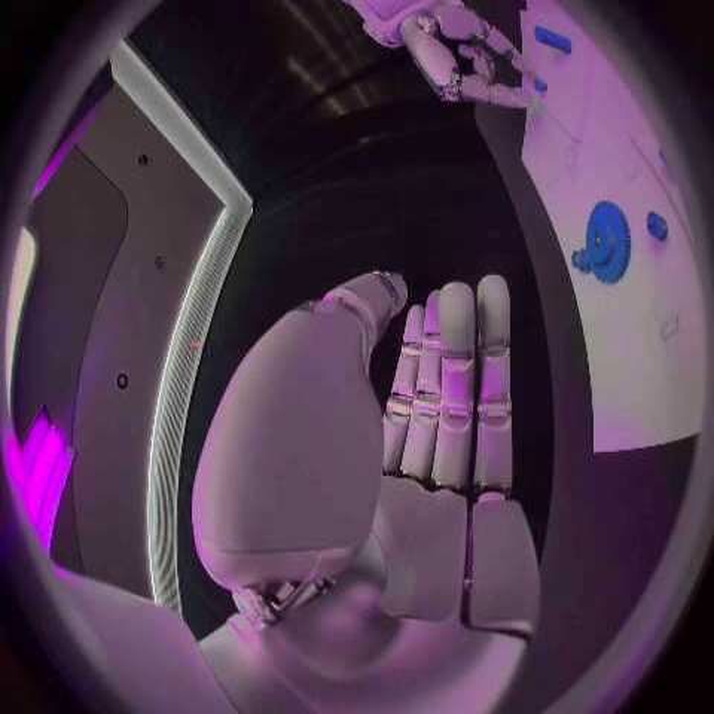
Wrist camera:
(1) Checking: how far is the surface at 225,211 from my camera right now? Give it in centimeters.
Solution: 125.3 centimeters
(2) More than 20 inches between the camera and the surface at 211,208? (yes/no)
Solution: yes
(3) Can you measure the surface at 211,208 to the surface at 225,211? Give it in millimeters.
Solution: 131 millimeters
